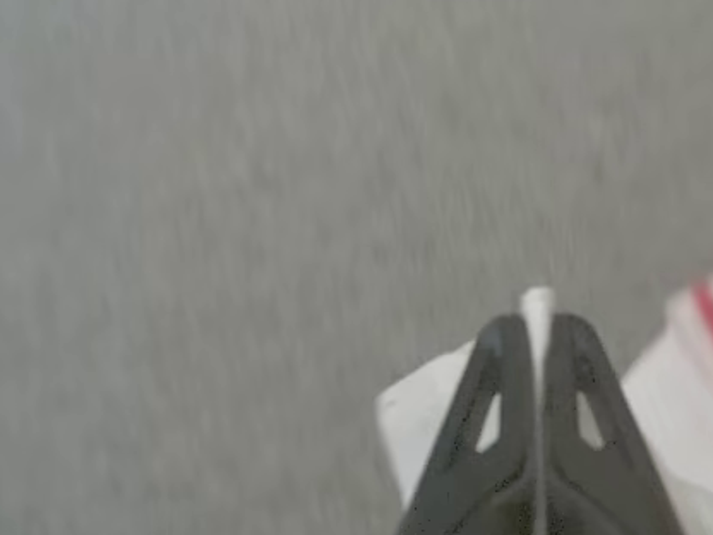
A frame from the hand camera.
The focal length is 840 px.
The point at (x=518, y=64) is farther from the camera than the point at (x=638, y=307) by 3.3cm.
In camera coordinates, the point at (x=215, y=371) has a depth of 15.4cm.
Of the point at (x=45, y=18) and the point at (x=300, y=395), the one sitting further away is the point at (x=45, y=18).
The scene depth at the point at (x=417, y=69) is 17.9cm.
The scene depth at the point at (x=16, y=175) is 18.8cm.
The estimated distance from the point at (x=300, y=395) to the point at (x=518, y=64) is 8.2cm.
